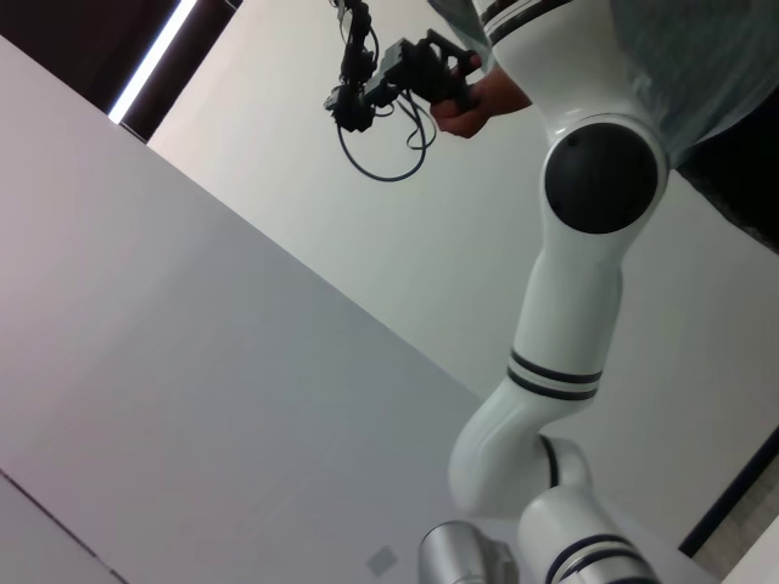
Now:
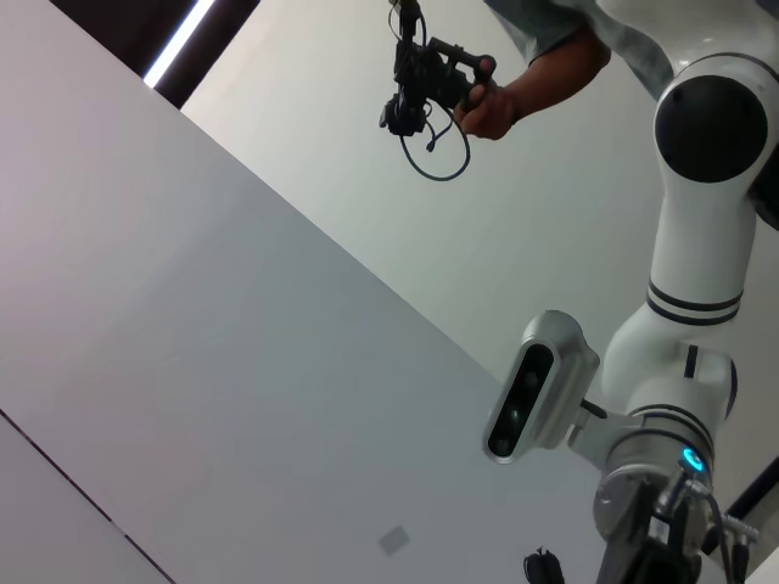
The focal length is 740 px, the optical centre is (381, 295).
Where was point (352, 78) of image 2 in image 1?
[321, 100]
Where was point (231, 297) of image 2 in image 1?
[208, 327]
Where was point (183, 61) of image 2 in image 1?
[151, 88]
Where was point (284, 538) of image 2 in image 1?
[270, 565]
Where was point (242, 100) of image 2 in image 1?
[213, 125]
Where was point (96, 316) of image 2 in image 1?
[74, 352]
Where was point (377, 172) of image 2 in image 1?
[350, 191]
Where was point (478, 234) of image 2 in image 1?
[453, 248]
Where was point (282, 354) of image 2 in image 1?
[262, 381]
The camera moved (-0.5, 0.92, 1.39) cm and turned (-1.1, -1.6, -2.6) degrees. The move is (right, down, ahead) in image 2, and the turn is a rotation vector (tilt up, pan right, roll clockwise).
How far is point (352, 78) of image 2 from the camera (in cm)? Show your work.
Match in image 1: (321, 100)
Lens distortion: small
Corrected for the turn = (321, 100) rotated by (1.1, 1.6, 2.6) degrees = (351, 83)
Shift in y = 83 - 78 = 5 px, too small to triangulate
Depth: about 241.5 cm
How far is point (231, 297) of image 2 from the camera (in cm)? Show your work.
Match in image 1: (208, 327)
Lens distortion: small
Corrected for the turn = (208, 327) rotated by (1.1, 1.6, 2.6) degrees = (229, 305)
Shift in y = 305 - 297 = 8 px, too small to triangulate
Depth: about 86.7 cm
